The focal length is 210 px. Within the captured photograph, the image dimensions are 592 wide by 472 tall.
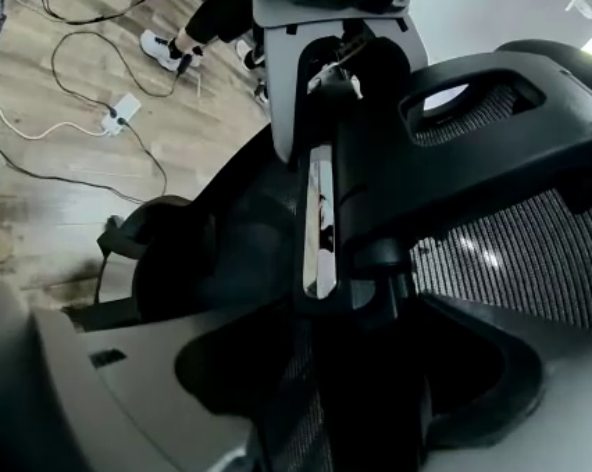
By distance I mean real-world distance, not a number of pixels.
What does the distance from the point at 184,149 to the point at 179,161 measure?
136mm

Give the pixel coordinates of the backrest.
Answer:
[305,458]

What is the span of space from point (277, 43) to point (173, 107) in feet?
6.779

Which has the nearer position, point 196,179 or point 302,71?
point 302,71

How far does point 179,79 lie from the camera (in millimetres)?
1610

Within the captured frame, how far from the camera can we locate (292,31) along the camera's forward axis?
0.310 ft

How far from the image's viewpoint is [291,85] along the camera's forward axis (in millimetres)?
112

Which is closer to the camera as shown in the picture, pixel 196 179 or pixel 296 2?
pixel 296 2

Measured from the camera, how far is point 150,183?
55.24 inches

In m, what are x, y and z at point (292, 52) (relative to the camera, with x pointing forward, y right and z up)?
(0.100, -0.008, 0.111)

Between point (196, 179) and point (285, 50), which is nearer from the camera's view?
point (285, 50)

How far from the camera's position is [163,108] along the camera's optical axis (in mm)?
1486

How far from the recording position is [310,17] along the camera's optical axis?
85 mm

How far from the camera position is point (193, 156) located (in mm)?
1742

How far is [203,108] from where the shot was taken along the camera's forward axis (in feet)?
6.103

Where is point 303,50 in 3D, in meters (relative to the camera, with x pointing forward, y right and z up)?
(0.100, -0.001, 0.114)

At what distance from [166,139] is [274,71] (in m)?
1.876

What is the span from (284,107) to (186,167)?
1866mm
